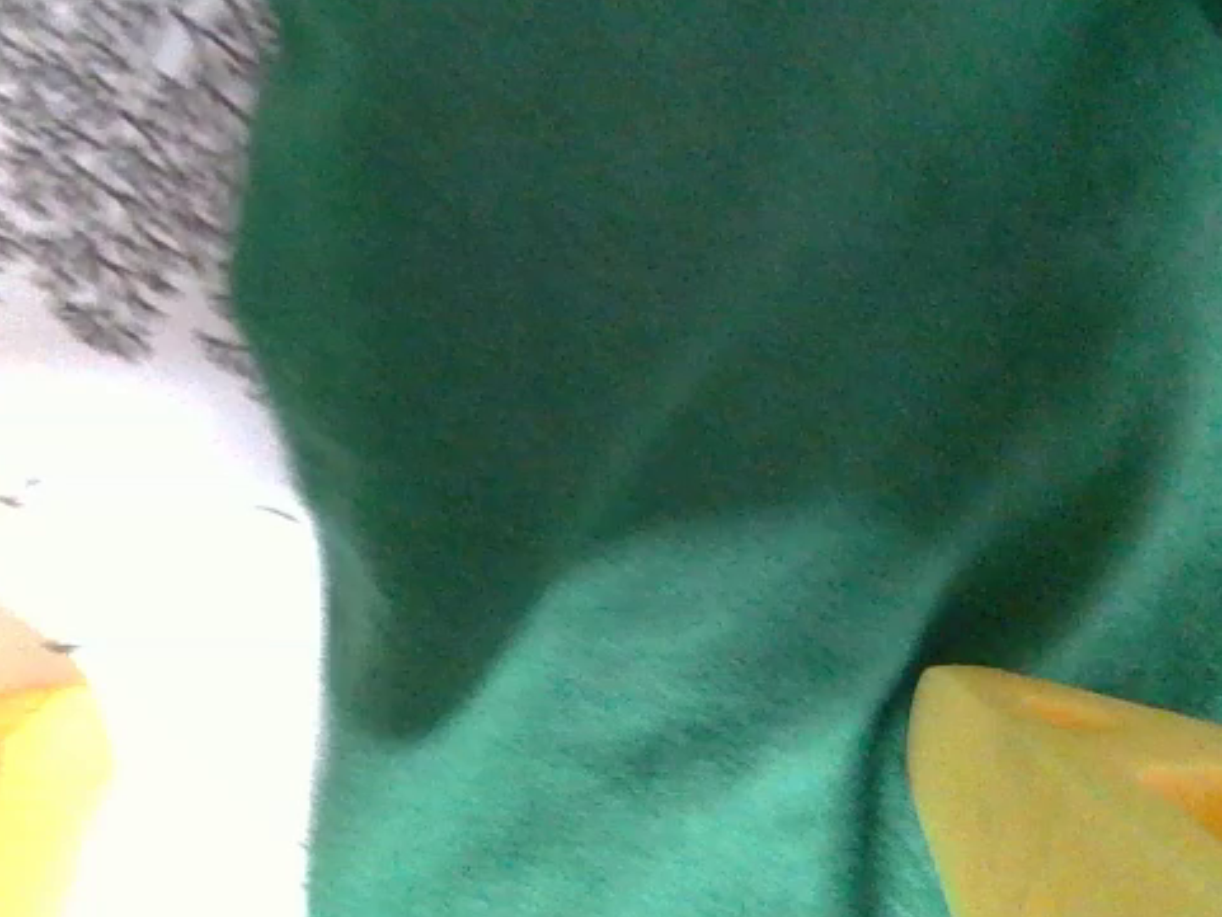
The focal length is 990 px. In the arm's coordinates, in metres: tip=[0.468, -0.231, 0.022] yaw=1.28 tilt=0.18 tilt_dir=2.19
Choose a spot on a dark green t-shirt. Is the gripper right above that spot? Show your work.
Dark green t-shirt: at (763, 265)
Spot straight below the gripper: (500, 716)
Error right in the picture ≈ 0.023 m
Error up in the picture ≈ 0.043 m
Picture right, in the arm's axes = (cos(yaw), sin(yaw)) = (cos(1.28), sin(1.28)) = (0.287, 0.958)
Picture up, in the arm's axes = (-sin(yaw), cos(yaw)) = (-0.958, 0.287)
Move = error right · picture right + error up · picture up = 0.023 · (0.287, 0.958) + 0.043 · (-0.958, 0.287) = (-0.035, 0.034) m
New position = tip + move = (0.468, -0.231) + (-0.035, 0.034) = (0.433, -0.197) m
Distance to move = √((-0.035)² + 0.034²) = 0.049 m
Lined up (within 0.02 m)? 0.049 ≥ 0.02, so no
